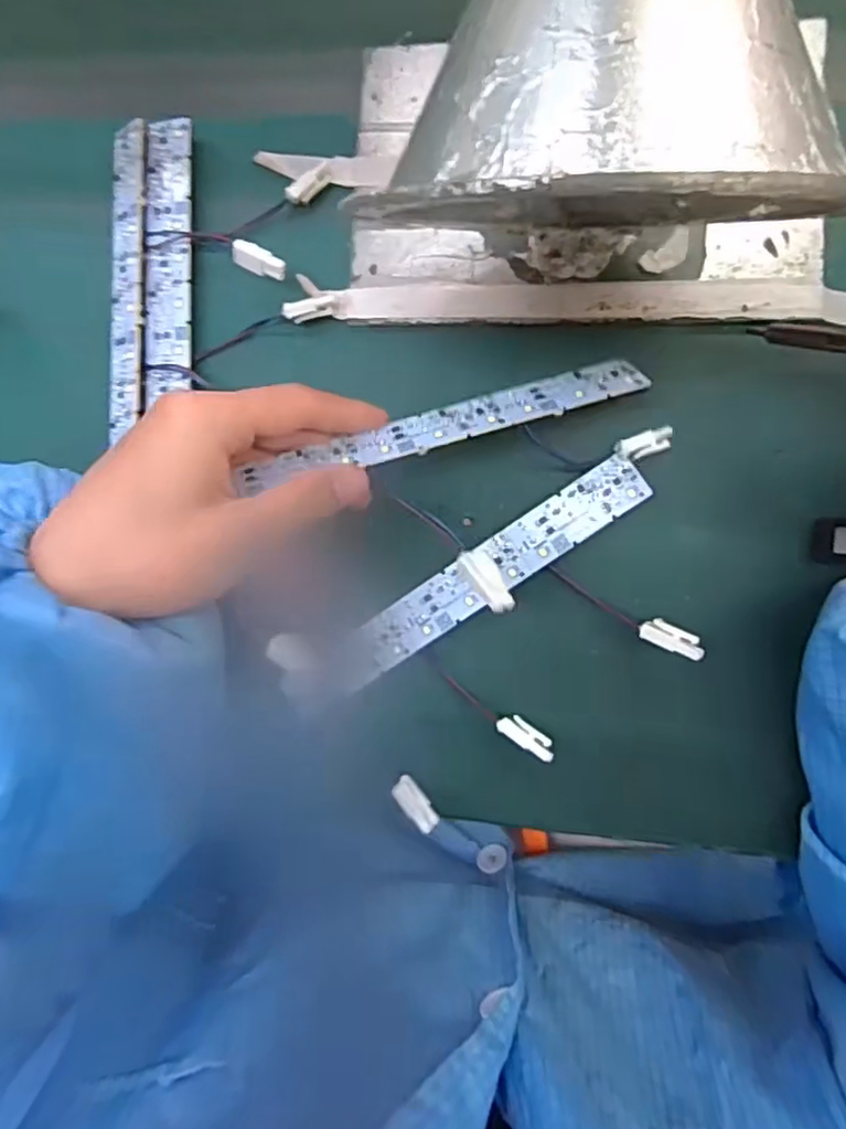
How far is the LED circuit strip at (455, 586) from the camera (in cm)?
32.1
